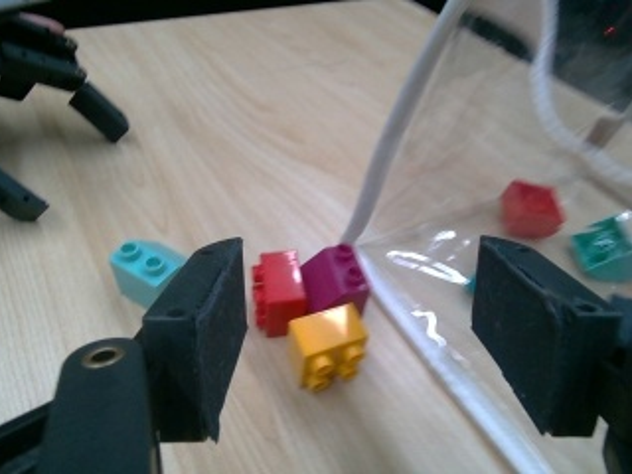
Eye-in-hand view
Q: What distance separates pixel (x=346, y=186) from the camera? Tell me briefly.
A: In camera coordinates, pixel (x=346, y=186) has a depth of 0.315 meters.
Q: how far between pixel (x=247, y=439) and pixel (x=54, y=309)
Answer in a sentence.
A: The segment joining pixel (x=247, y=439) and pixel (x=54, y=309) has a length of 0.121 meters.
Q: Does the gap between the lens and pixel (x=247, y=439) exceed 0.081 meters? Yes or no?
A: yes
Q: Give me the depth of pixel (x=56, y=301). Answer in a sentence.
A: Relative to the camera, pixel (x=56, y=301) sits at a depth of 0.226 meters.
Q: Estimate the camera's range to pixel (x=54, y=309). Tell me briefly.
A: Looking through the camera, pixel (x=54, y=309) is about 0.222 meters away.
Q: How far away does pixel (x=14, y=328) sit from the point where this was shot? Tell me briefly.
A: The picture puts pixel (x=14, y=328) at a depth of 0.212 meters.
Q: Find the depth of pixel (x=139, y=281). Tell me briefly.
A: The z-distance from the camera to pixel (x=139, y=281) is 0.210 meters.
